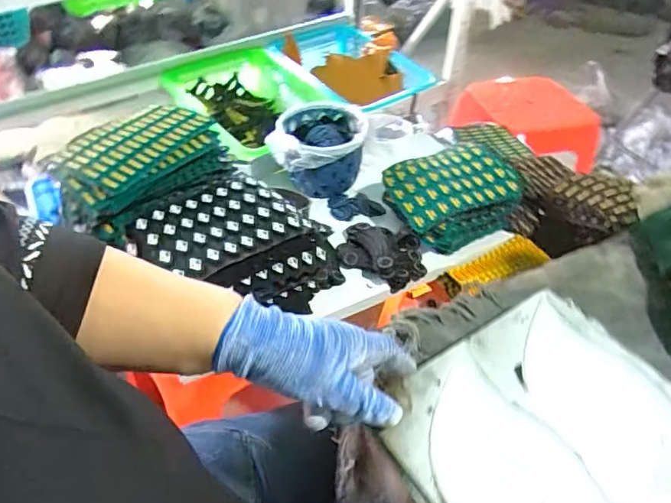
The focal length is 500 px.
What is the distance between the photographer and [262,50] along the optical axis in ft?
4.28

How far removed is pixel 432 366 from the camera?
1.349 feet

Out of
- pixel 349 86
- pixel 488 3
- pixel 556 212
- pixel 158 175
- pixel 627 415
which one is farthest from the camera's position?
pixel 349 86

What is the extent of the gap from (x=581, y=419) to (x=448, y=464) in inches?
4.60

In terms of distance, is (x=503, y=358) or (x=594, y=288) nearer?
(x=503, y=358)

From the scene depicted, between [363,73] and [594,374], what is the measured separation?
1154mm

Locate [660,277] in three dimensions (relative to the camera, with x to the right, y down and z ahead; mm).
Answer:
(345, 27, 532)

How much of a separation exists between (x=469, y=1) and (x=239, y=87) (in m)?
0.60

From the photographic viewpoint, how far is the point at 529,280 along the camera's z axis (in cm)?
55.2

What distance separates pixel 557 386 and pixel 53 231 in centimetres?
39.7

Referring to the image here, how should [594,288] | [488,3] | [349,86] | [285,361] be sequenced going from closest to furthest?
[285,361]
[594,288]
[488,3]
[349,86]

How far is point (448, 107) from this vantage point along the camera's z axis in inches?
53.38

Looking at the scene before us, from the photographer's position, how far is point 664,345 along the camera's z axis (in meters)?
0.48

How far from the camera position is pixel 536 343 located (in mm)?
431

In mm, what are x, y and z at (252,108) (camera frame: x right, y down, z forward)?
(-220, -379, 1325)

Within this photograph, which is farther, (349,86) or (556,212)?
(349,86)

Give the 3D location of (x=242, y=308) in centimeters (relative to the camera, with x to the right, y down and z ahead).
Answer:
(-6.4, 3.9, 34.6)

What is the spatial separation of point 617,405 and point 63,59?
281.4cm

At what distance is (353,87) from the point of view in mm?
1413

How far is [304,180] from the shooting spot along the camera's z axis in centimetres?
95.4

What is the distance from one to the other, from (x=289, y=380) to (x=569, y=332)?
0.856ft

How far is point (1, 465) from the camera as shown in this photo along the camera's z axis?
172mm

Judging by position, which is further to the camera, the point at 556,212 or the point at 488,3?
the point at 488,3
